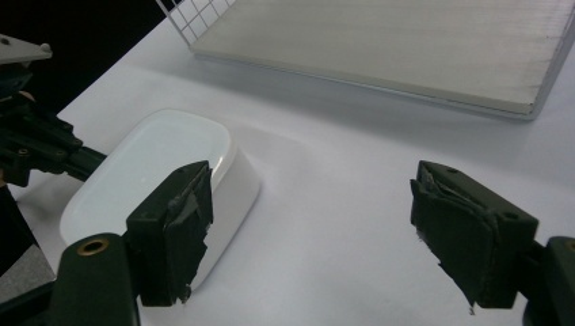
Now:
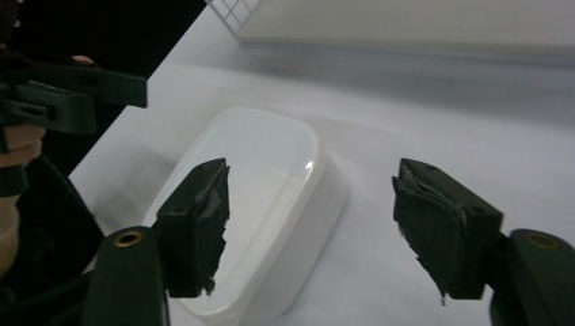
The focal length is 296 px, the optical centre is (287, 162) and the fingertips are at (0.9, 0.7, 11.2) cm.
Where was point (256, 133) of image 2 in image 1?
[185, 133]
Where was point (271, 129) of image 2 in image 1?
[198, 130]
